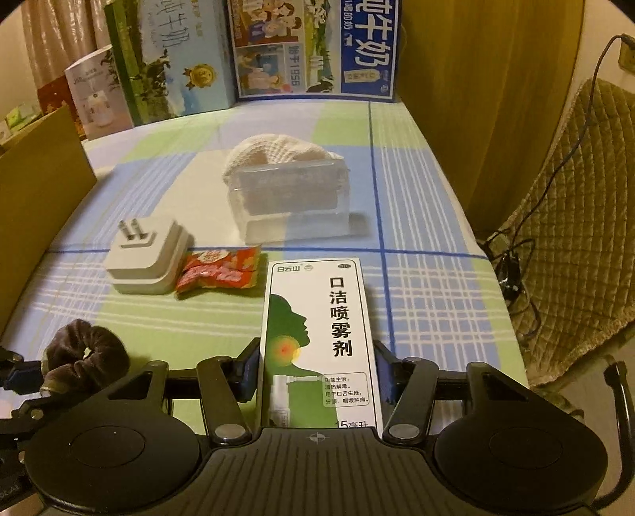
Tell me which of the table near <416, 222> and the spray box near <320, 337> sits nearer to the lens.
The spray box.
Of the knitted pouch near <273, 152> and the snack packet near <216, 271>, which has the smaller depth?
The snack packet.
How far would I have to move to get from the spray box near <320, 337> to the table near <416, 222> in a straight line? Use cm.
16.1 cm.
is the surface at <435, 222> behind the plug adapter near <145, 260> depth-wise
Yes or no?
Yes.
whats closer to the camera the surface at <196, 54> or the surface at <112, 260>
The surface at <112, 260>.
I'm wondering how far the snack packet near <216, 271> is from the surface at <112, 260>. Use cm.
9.1 cm.
